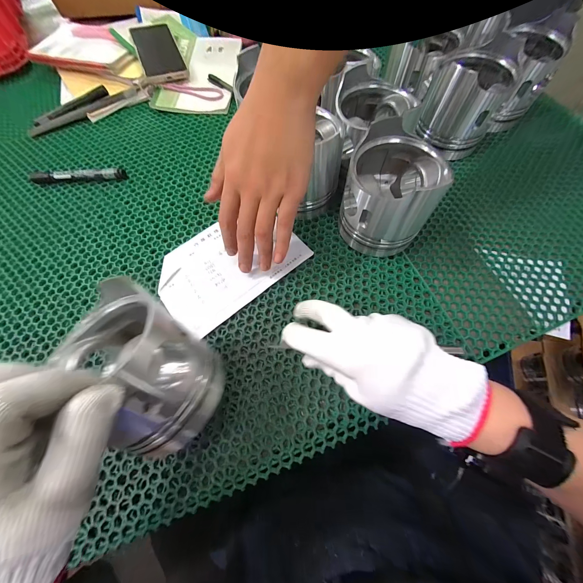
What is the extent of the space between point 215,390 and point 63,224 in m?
0.36

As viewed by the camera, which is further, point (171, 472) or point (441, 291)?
point (441, 291)

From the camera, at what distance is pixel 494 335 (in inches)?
10.93

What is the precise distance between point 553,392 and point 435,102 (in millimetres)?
718

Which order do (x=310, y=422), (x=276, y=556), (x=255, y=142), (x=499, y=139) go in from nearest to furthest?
(x=255, y=142) → (x=310, y=422) → (x=276, y=556) → (x=499, y=139)

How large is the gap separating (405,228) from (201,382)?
271mm

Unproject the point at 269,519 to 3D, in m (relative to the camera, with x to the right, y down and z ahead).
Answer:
(-0.028, 0.289, 0.314)

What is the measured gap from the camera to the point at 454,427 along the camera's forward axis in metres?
0.18

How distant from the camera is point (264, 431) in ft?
0.83

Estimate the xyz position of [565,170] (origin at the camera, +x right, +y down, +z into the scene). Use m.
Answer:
(0.401, -0.178, 0.363)

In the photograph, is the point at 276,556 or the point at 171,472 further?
the point at 276,556

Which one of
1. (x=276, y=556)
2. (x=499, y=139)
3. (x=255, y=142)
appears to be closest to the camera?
(x=255, y=142)

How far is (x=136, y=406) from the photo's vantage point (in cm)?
16.4

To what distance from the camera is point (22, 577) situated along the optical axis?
125mm

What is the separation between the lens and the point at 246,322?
0.974ft

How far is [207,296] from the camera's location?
12.14 inches

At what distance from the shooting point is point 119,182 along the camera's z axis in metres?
0.40

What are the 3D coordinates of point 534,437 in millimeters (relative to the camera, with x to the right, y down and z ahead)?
(165, 99, 168)

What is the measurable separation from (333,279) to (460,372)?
0.540 feet

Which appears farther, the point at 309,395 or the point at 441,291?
the point at 441,291

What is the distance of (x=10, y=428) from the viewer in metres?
0.12

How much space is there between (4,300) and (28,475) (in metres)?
0.32

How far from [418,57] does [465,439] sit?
1.629 feet
